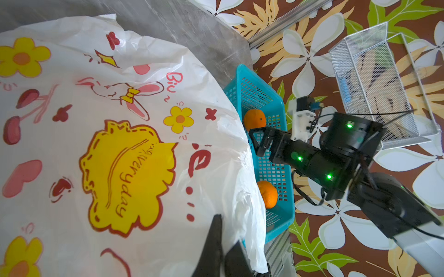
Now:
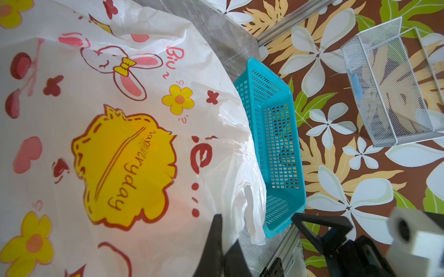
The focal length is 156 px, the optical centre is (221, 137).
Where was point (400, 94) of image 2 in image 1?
[387, 98]
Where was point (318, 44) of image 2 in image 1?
[308, 48]
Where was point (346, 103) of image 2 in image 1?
[335, 107]
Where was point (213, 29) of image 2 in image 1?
[201, 30]
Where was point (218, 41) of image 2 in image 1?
[207, 44]
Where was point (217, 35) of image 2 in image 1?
[206, 37]
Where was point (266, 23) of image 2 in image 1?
[258, 25]
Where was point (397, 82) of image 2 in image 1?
[384, 86]
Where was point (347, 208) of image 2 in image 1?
[337, 212]
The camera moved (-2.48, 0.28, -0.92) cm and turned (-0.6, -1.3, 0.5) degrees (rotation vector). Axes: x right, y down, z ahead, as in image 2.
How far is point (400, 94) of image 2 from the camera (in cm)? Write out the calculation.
Same point in image 1: (387, 98)
Lens distortion: small
Corrected for the turn = (387, 98) rotated by (0.6, 1.3, -0.5) degrees = (395, 94)
Disparity in x = 395 - 400 = -5 px, too small to triangulate
Depth by eye: about 42.8 cm
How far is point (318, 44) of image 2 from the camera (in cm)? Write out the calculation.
Same point in image 1: (308, 48)
Lens distortion: small, but non-square pixels can throw off triangulation
Depth by eye: about 55.1 cm
